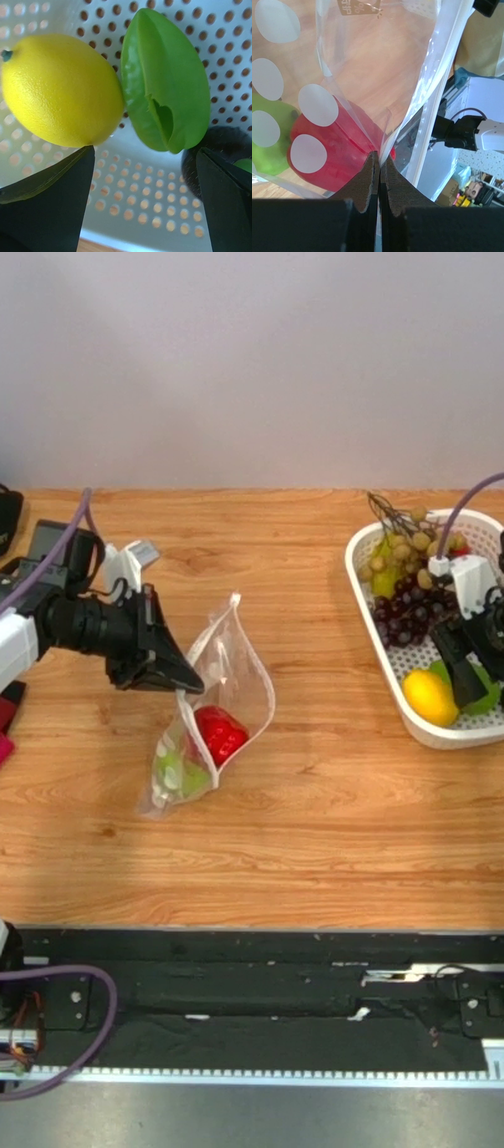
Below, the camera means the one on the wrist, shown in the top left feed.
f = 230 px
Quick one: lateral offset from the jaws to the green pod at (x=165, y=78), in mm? 13 mm to the right
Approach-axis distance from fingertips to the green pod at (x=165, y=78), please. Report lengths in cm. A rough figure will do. Around 2 cm
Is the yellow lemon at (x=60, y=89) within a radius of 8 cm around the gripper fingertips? Yes
